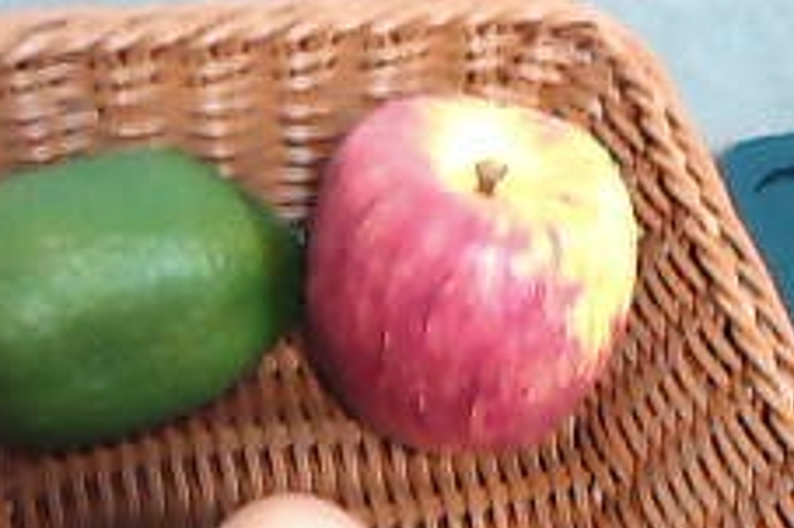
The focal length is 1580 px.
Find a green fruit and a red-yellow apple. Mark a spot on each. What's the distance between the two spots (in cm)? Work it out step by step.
Green fruit: pixel (96, 295), depth ≈ 31.2 cm
Red-yellow apple: pixel (477, 218), depth ≈ 31.6 cm
Offset in the image plane ≈ 7.6 cm
Depth offset = 31.6 − 31.2 = 0.4 cm
Total distance = √(offset in the image plane² + depth offset²) = √(7.6² + 0.4²) = 7.6 cm
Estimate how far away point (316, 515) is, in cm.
30.8
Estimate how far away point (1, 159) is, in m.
0.350
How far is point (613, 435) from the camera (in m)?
0.367
